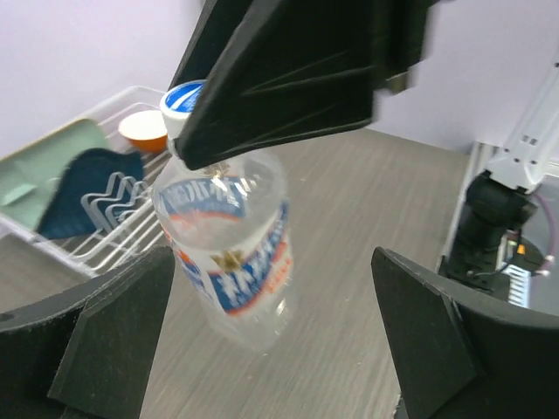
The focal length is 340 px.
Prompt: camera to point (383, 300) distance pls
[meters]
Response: Approximately 0.136 m.

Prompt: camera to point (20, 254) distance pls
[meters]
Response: Approximately 0.584 m.

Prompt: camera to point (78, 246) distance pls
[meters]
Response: Approximately 0.572 m.

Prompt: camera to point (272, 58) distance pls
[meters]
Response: Approximately 0.116 m.

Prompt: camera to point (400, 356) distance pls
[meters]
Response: Approximately 0.117 m.

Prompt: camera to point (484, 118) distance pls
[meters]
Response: Approximately 0.740 m.

